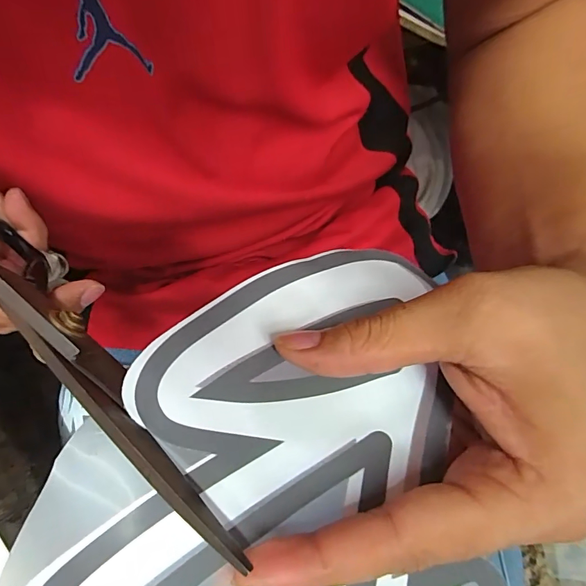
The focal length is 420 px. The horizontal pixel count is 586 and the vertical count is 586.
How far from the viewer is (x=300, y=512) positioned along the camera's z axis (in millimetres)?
126

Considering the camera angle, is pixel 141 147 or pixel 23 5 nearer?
pixel 23 5

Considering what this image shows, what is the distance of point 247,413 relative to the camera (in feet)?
0.461

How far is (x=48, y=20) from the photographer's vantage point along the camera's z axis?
0.656 ft

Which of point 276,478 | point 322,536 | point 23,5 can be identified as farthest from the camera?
point 23,5

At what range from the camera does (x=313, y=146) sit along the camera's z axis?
0.309m

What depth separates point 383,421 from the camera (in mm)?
147

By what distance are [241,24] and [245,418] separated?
0.565 feet

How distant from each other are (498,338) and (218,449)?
0.302 feet

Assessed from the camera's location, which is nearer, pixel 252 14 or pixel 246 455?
pixel 246 455

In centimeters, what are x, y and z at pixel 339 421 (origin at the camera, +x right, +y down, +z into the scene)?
(1.6, 4.6, 14.4)

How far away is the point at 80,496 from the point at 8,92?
199mm

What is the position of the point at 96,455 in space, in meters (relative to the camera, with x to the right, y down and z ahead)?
(-0.067, 0.056, 0.129)

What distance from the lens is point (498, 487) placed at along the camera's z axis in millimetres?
114

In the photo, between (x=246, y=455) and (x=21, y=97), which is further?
(x=21, y=97)

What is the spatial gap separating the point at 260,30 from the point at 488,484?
0.666ft

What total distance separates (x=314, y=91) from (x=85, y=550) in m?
0.267

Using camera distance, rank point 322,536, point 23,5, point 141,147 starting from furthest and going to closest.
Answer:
1. point 141,147
2. point 23,5
3. point 322,536

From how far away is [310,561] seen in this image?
10.5 cm

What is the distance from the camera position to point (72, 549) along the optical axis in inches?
4.34

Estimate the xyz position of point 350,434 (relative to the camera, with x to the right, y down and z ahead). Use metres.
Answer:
(0.019, 0.050, 0.143)

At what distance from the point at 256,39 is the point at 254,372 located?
155 mm

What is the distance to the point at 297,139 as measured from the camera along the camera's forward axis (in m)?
0.297
